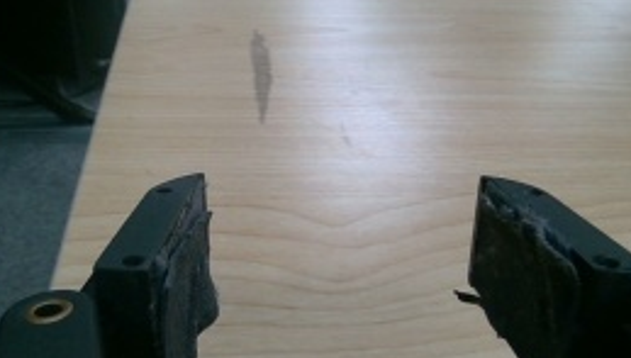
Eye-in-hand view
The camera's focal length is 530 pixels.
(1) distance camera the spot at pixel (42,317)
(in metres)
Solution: 0.066 metres
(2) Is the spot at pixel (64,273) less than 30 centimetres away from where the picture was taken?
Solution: yes
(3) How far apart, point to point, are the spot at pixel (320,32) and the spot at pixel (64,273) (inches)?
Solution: 7.9 inches
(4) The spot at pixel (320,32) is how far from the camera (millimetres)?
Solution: 303 millimetres
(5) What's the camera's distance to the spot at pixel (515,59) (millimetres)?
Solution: 298 millimetres
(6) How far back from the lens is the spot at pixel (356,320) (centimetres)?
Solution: 15.5 centimetres
